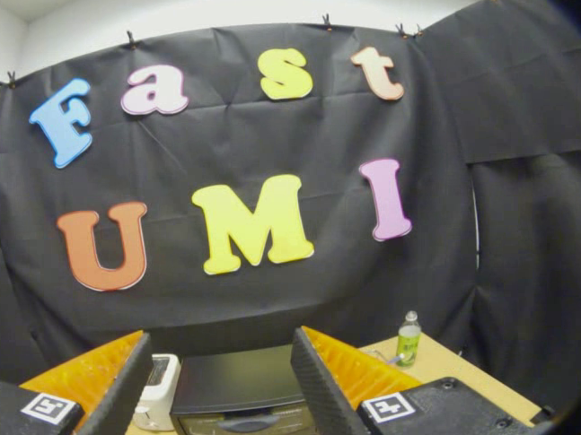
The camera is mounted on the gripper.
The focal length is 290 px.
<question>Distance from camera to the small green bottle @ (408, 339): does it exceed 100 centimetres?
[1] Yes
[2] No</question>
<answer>2</answer>
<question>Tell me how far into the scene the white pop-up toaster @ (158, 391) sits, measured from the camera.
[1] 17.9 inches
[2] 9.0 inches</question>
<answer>1</answer>
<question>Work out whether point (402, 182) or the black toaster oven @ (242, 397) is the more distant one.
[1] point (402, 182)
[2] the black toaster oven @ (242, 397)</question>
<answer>1</answer>
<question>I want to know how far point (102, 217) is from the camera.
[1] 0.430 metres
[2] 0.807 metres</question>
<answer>2</answer>
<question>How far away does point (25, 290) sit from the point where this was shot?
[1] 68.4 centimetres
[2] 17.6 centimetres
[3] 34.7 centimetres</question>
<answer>1</answer>
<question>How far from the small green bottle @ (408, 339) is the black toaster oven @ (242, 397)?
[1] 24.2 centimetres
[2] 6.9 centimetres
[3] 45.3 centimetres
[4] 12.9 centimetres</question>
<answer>3</answer>
